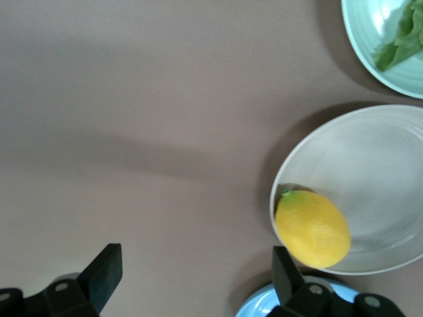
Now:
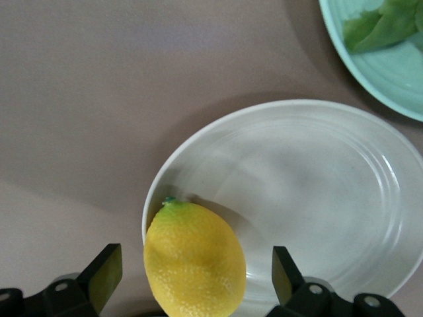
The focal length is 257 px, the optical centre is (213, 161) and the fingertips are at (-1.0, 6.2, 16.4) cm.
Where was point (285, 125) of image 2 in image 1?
[348, 125]
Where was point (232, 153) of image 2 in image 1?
[316, 152]
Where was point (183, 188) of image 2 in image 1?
[289, 183]
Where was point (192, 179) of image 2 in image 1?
[293, 175]
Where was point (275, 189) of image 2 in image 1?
[351, 168]
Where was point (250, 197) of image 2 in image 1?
[334, 177]
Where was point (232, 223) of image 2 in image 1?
[326, 198]
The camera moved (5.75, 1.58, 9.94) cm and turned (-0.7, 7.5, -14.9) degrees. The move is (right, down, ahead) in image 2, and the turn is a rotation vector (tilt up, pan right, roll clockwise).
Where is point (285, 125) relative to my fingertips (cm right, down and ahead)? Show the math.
In image 1: (348, 125)
Lens distortion: small
With the camera's turn undone = (348, 125) rotated by (0.7, -7.5, 14.9) degrees = (313, 154)
Shift in y = 154 - 125 = 29 px
Pixels from centre = 154 - 161 = -7 px
Depth = (focal length × move down - pixels from centre × move ahead) / shift = (257 × 1.58 - (-7) × 9.94) / 29 = (406.06 - (-69.58)) / 29 = 475.64 / 29 = 16.4 cm
Right of the camera = (x - centre x) × depth / focal length = (285 - 213) × 16.4 / 257 = 4.6 cm
Down from the camera = (y - centre y) × depth / focal length = (125 - 161) × 16.4 / 257 = -2.3 cm
From the fingertips = (right, down, depth) - fingertips = (4.6, -2.3, 16.4) - (-1.0, 6.2, 16.4) = (5.6, -8.5, 0.0) cm
Would the fingertips close on that exact spot? no
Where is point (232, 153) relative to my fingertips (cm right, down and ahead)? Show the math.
In image 1: (316, 152)
Lens distortion: small
With the camera's turn undone = (316, 152) rotated by (0.7, -7.5, 14.9) degrees = (278, 171)
Shift in x = 278 - 232 = 46 px
Pixels from centre = 278 - 213 = 65 px
Depth = (focal length × move right - pixels from centre × move ahead) / shift = (257 × 5.75 - 65 × 9.94) / 46 = (1477.75 - 646.1) / 46 = 831.65 / 46 = 18.1 cm
Right of the camera = (x - centre x) × depth / focal length = (232 - 213) × 18.1 / 257 = 1.3 cm
Down from the camera = (y - centre y) × depth / focal length = (153 - 161) × 18.1 / 257 = -0.6 cm
From the fingertips = (right, down, depth) - fingertips = (1.3, -0.6, 18.1) - (-1.0, 6.2, 16.4) = (2.3, -6.8, 1.7) cm
Would the fingertips close on that exact spot? no
